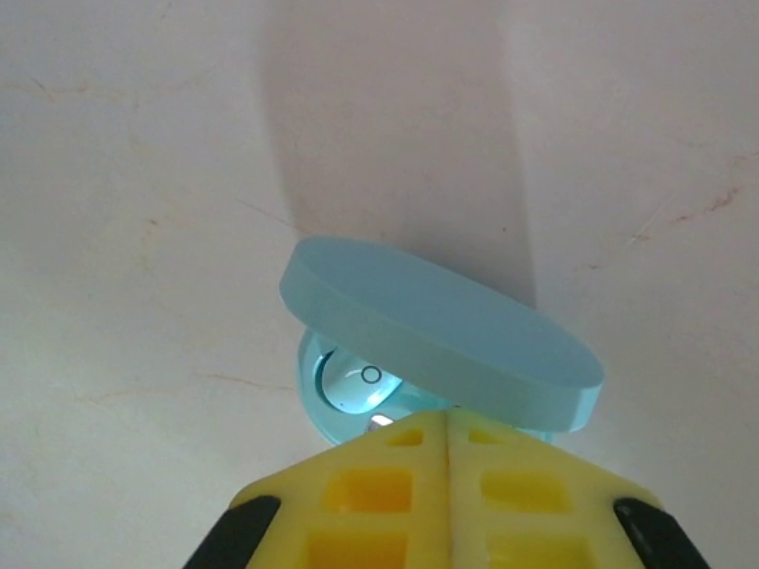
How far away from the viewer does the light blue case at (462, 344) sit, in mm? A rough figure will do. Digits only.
79
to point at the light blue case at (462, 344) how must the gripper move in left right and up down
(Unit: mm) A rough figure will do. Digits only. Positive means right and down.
(2, -24)
